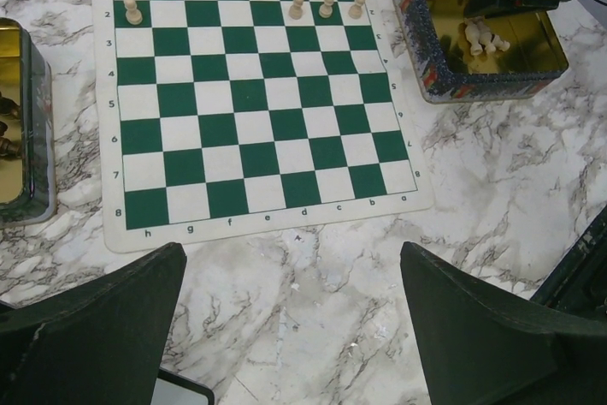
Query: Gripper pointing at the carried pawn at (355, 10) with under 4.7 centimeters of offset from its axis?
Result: No
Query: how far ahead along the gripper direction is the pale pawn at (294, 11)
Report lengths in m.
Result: Approx. 0.374 meters
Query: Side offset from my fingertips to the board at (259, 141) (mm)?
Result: Left: 43 millimeters
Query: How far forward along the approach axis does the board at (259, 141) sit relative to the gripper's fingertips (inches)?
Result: Approx. 8.5 inches
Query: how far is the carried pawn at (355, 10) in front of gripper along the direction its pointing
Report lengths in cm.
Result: Approx. 39.5 centimeters
